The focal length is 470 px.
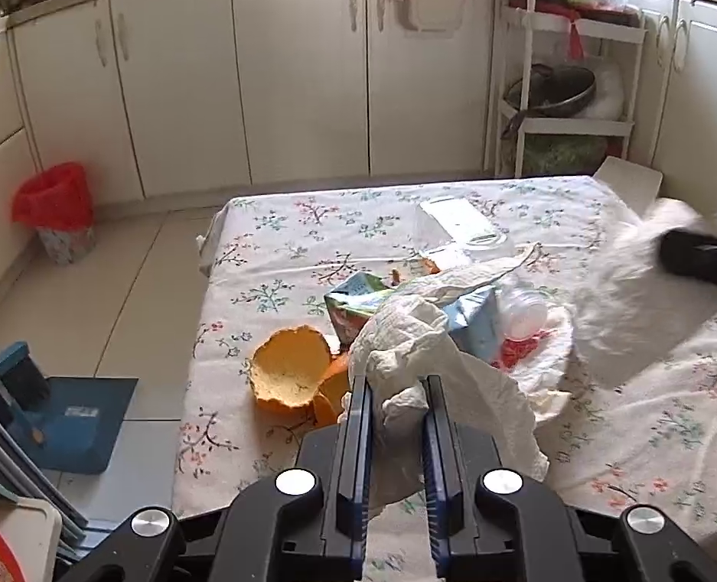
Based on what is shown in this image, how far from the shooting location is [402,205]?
55.2 centimetres

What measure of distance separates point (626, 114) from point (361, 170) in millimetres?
828

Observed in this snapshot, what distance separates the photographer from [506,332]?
13.45 inches

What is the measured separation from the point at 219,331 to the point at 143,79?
3.764 feet

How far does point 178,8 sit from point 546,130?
1062 millimetres

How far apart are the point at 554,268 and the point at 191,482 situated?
377mm

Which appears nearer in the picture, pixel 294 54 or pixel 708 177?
pixel 708 177

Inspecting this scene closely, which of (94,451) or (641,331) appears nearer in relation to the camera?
(641,331)

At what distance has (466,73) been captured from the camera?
1.260 m

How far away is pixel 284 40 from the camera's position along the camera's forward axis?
1170 millimetres

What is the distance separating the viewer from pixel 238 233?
507mm

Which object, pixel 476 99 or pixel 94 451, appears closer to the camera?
pixel 94 451

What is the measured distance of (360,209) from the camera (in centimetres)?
54.5

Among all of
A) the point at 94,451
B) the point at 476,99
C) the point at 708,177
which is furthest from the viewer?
the point at 476,99

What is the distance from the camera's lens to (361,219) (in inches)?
20.76

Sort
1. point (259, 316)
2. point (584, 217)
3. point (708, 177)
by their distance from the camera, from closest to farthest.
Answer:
point (259, 316) < point (584, 217) < point (708, 177)

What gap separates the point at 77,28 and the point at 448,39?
1093mm

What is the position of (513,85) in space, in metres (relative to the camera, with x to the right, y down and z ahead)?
(0.433, -0.581, 1.194)

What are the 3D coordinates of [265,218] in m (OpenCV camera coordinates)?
(-0.107, -0.082, 0.530)

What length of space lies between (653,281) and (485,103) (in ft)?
4.291

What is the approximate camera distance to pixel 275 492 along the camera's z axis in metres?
0.076

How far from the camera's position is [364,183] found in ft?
4.823

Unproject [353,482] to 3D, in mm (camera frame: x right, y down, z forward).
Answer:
(-1, 35, 82)
